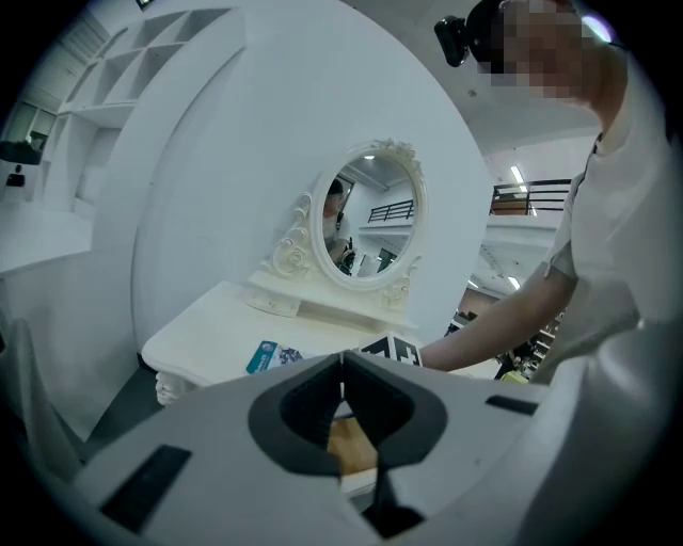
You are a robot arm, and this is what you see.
The spot at (368, 253) lies at roughly 74.7 centimetres from the camera.
The spot at (322, 262) lies at roughly 62.2 centimetres from the camera.
The spot at (385, 259) lies at roughly 77.2 centimetres from the camera.
The spot at (360, 178) lies at roughly 64.0 centimetres from the camera.
The spot at (256, 160) lies at roughly 51.2 centimetres from the camera.
The spot at (192, 289) lies at roughly 53.3 centimetres from the camera.
